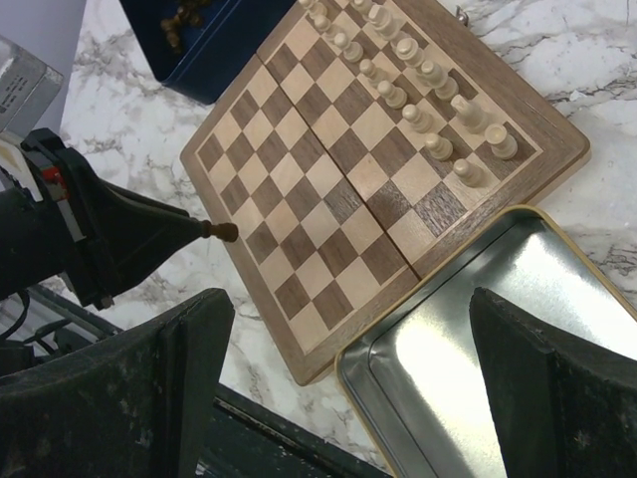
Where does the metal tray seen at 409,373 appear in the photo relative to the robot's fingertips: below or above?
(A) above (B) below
(B) below
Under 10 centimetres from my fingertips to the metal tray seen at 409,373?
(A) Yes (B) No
(B) No
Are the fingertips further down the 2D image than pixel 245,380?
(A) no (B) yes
(A) no
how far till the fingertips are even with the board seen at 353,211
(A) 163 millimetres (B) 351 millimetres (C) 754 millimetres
(A) 163 millimetres
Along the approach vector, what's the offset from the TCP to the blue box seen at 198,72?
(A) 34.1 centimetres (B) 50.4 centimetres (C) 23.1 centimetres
(A) 34.1 centimetres
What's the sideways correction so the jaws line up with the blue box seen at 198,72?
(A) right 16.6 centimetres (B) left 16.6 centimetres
(B) left 16.6 centimetres
